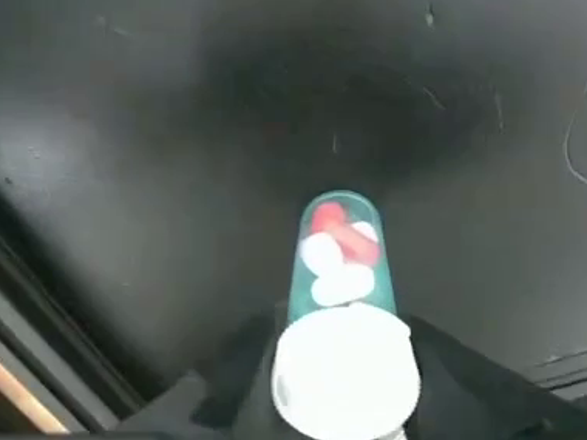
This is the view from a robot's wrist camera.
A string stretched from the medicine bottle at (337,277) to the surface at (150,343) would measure 10.4 cm.
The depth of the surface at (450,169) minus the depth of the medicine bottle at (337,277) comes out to 3.8 cm.
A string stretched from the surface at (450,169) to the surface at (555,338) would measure 7.2 cm.
